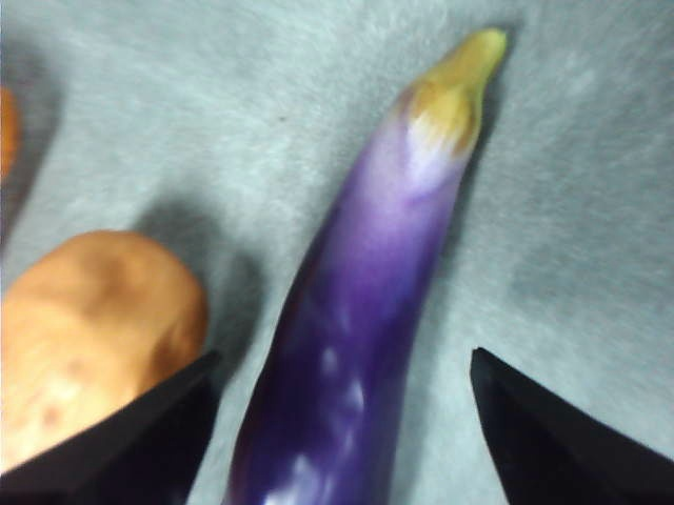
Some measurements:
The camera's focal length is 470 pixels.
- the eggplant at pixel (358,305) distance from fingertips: 24 mm
